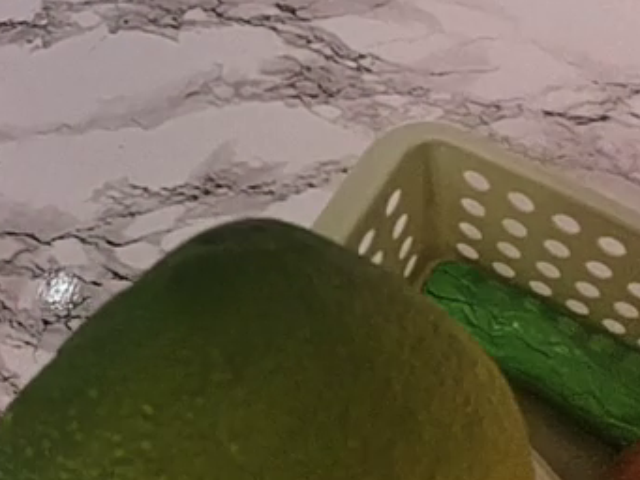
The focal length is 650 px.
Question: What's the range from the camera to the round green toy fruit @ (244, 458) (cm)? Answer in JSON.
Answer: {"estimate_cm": 5.8}

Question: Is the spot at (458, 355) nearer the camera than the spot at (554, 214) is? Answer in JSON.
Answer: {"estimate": true}

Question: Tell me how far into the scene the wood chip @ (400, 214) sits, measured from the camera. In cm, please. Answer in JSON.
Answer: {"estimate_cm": null}

